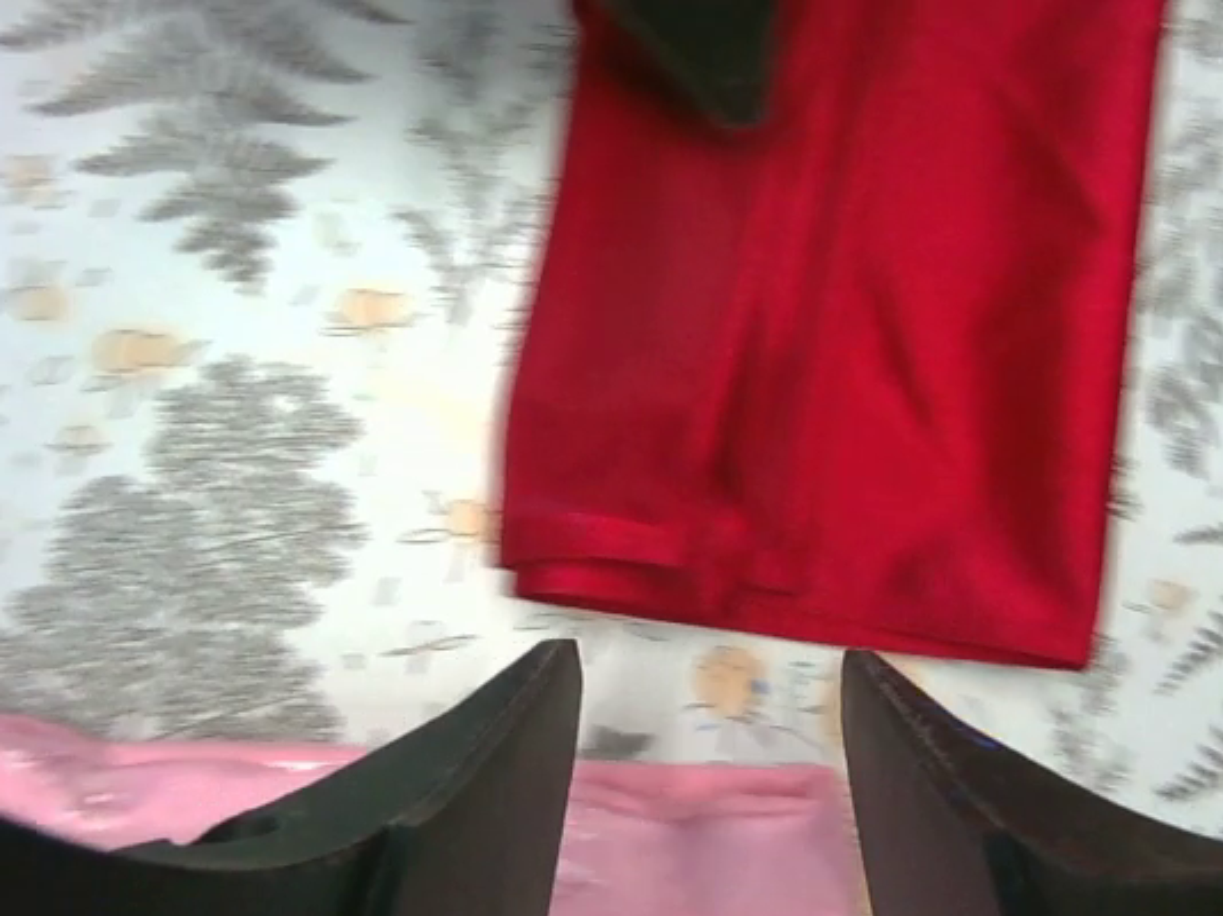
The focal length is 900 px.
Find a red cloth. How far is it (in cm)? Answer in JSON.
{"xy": [816, 388], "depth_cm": 23.6}
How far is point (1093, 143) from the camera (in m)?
0.243
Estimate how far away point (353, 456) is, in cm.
23.1
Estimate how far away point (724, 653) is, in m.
0.239
